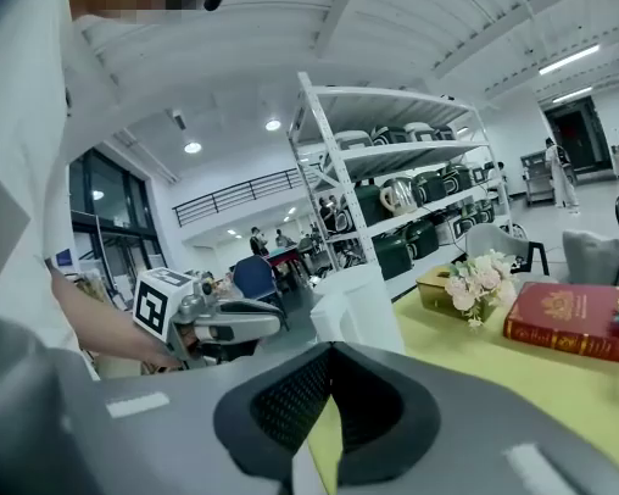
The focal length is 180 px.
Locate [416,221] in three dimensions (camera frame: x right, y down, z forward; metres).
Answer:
(0.844, -0.215, 1.315)

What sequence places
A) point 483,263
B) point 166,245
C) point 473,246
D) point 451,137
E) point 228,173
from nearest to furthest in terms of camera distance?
point 483,263 < point 473,246 < point 451,137 < point 166,245 < point 228,173

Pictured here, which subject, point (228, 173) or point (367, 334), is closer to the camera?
point (367, 334)

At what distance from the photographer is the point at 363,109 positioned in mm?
1149

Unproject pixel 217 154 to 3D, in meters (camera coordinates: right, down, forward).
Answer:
(-3.518, -3.474, 6.317)

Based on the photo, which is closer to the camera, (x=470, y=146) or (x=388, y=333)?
(x=388, y=333)

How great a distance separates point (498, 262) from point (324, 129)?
948 millimetres

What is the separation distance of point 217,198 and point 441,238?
7.05 m

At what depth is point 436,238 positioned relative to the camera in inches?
49.85

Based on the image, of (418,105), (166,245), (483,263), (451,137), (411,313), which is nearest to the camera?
(483,263)

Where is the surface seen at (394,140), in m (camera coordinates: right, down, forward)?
(0.586, -0.773, 1.130)

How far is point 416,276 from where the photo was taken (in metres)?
1.02

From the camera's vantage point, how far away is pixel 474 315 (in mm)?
287

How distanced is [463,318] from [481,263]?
0.19m

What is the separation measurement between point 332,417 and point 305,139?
5.526 feet

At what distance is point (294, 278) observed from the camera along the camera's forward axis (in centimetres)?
334.2

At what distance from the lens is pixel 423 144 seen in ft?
3.37

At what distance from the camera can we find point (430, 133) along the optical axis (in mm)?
1230

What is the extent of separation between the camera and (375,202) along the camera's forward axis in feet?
3.53

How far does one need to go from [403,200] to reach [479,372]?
96.5cm

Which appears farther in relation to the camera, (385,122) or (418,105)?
(385,122)

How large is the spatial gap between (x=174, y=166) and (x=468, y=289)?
27.179 feet

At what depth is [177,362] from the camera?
205 millimetres
